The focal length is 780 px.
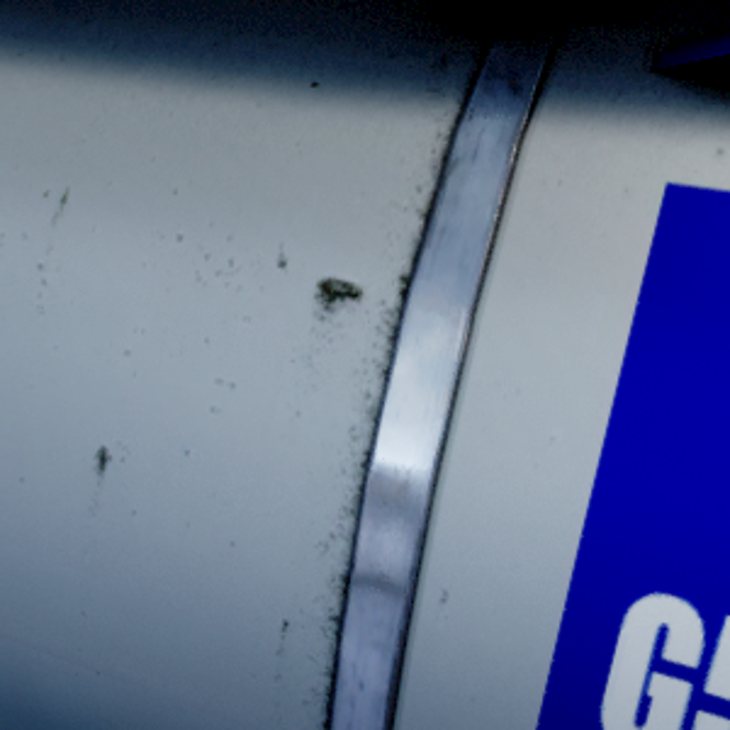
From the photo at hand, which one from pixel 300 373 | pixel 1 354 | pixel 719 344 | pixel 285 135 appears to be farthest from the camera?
pixel 1 354

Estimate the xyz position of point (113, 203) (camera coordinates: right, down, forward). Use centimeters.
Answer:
(-51, -32, 167)

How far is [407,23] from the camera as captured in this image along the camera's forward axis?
1678mm

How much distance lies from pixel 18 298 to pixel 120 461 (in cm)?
42

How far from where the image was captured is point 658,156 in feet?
4.46

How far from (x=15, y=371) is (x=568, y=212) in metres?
1.17

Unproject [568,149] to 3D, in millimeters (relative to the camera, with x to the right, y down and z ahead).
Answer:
(367, -377, 1410)

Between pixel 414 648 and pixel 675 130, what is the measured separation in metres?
1.04

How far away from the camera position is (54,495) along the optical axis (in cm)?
168

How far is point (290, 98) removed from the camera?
5.34ft

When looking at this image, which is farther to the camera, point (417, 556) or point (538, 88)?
point (538, 88)

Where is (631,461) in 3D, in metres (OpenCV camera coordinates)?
(0.45, 0.16, 1.26)

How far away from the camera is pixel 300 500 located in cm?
146

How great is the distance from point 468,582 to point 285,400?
48 cm

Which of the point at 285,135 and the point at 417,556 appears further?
the point at 285,135

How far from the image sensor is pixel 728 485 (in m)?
1.20

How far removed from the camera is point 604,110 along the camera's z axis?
1441mm

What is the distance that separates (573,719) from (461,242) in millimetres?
871

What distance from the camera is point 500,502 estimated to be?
1325 mm

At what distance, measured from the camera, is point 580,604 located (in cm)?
128

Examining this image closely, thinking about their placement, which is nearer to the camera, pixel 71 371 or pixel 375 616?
pixel 375 616

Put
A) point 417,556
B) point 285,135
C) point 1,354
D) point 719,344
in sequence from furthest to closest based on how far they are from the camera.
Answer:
point 1,354, point 285,135, point 417,556, point 719,344

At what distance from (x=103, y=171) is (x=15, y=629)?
40.9 inches
